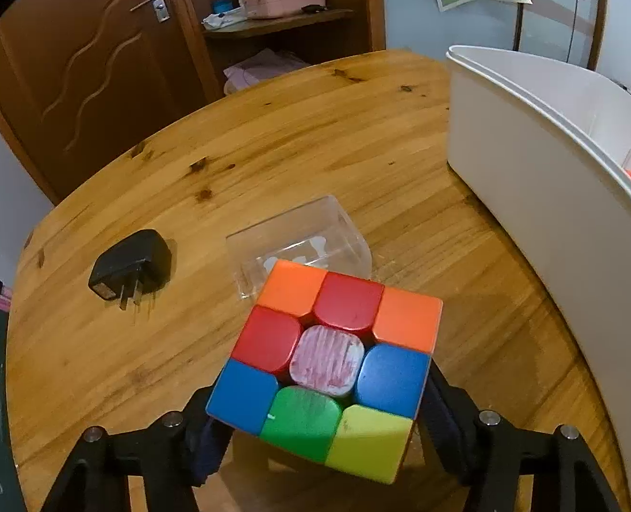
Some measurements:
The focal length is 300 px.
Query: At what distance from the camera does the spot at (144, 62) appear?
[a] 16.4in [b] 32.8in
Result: [b] 32.8in
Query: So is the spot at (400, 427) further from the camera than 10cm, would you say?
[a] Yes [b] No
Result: [b] No
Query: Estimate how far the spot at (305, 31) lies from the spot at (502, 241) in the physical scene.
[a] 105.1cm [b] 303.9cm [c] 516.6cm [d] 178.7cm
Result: [a] 105.1cm
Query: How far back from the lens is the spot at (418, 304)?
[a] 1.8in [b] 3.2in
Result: [b] 3.2in
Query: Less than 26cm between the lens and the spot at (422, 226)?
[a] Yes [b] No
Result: [a] Yes
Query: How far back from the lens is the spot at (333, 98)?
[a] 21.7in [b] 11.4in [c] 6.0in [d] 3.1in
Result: [b] 11.4in
